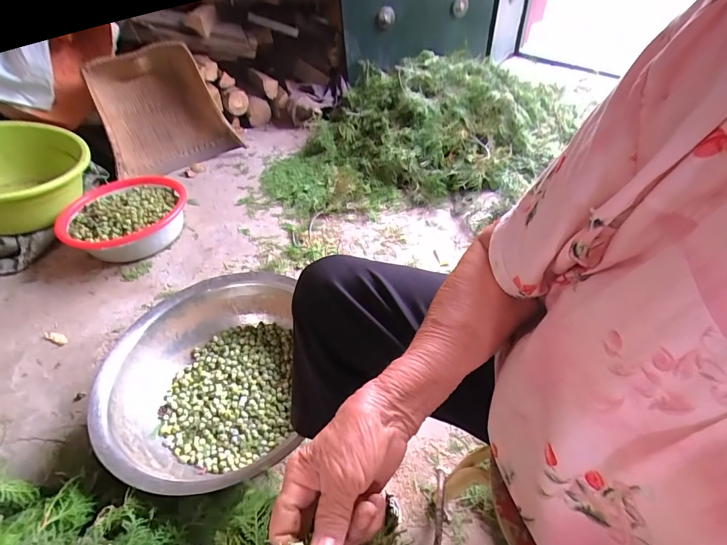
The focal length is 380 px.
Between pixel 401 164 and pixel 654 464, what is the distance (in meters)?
1.204

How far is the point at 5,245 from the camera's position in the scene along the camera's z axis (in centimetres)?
111.7

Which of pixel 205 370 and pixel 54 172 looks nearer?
pixel 205 370

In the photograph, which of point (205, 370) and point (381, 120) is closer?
point (205, 370)

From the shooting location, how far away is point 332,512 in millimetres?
251

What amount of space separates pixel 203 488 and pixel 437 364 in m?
0.456

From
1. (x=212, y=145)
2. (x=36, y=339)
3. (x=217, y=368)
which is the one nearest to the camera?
(x=217, y=368)

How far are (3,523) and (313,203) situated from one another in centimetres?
100.4

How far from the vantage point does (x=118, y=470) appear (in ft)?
1.884

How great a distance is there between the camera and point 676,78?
187 millimetres

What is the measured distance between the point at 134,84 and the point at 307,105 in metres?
0.685

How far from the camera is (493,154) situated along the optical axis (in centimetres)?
128.2

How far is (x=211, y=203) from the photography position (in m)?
1.330

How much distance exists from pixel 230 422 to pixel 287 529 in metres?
0.551

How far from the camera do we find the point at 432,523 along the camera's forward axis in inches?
24.40

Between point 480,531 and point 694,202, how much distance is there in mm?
620

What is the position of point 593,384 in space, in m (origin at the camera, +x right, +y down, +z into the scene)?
(0.132, 0.064, 0.216)

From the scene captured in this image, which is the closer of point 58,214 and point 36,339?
point 36,339

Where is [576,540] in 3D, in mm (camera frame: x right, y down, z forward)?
(142, 178, 250)

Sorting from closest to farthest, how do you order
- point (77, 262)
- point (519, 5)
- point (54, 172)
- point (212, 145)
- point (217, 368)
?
1. point (217, 368)
2. point (77, 262)
3. point (54, 172)
4. point (212, 145)
5. point (519, 5)

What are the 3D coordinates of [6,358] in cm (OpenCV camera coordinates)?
(-83.9, 20.1, 88.5)

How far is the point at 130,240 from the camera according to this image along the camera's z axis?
1.042m

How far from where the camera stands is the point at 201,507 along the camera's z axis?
1.871ft
